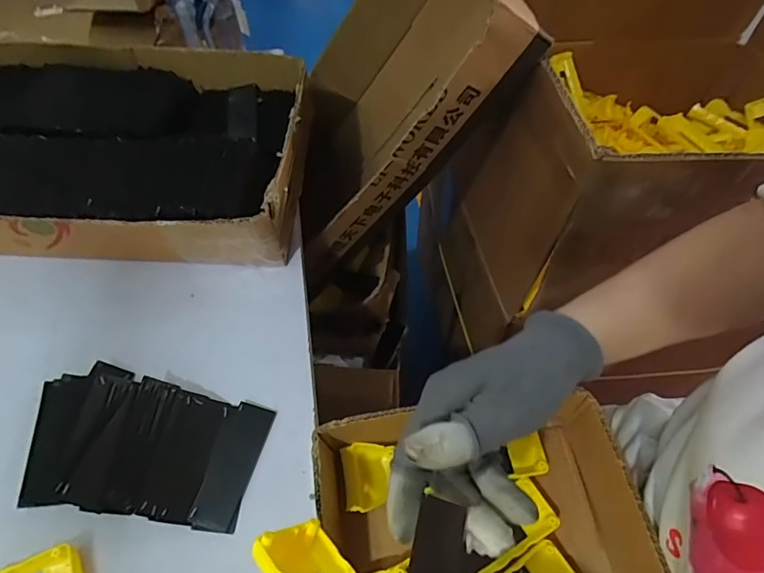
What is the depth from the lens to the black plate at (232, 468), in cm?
36.3
